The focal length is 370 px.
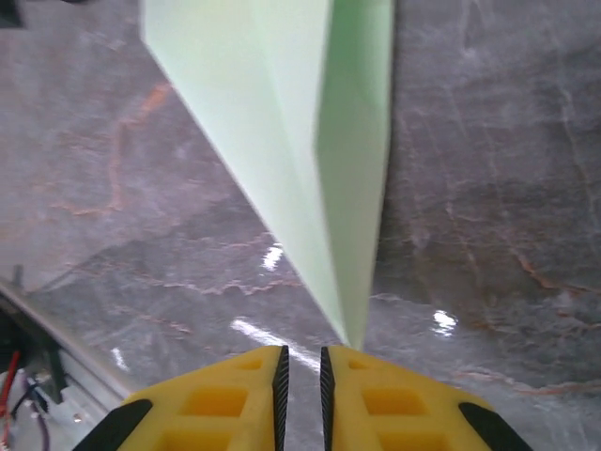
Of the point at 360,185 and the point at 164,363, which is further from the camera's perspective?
the point at 164,363

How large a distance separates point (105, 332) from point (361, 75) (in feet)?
0.793

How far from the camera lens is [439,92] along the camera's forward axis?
0.087 meters

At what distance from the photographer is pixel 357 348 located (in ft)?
0.353

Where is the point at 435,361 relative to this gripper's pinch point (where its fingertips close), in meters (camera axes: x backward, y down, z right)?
(-0.013, 0.005, 0.038)

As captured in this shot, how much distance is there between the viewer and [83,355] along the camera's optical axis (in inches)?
11.35

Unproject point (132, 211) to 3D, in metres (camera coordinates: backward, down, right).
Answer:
(-0.185, -0.005, -0.087)

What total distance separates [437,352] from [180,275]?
4.69 inches

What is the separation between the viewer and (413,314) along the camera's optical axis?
0.351 feet

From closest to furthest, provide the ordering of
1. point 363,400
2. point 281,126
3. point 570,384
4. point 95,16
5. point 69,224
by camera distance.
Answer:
point 363,400 → point 570,384 → point 281,126 → point 95,16 → point 69,224

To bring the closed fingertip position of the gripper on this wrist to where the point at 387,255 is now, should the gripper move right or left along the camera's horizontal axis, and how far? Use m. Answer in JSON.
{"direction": "right", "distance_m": 0.024}

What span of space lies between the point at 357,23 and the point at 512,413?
110 mm

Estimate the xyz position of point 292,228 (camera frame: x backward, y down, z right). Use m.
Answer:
(-0.119, 0.002, -0.004)

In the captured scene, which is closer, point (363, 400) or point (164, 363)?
point (363, 400)

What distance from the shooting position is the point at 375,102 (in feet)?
0.314

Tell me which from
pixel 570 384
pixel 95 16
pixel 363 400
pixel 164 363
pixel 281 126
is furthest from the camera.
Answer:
pixel 164 363

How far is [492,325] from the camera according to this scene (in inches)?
3.71

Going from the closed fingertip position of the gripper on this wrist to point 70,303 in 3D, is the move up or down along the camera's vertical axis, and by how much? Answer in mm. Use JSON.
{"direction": "down", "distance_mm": 25}

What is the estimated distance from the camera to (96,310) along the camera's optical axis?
0.812 ft

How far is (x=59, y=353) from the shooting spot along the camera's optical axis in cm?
32.5

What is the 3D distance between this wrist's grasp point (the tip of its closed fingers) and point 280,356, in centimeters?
1.3

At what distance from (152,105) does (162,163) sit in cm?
2.4

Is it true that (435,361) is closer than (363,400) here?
No

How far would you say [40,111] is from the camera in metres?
0.217

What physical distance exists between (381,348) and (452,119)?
0.072 m

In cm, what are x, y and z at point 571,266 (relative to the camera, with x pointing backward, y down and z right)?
(-8.1, 1.0, 5.9)

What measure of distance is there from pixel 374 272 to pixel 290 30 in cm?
7.4
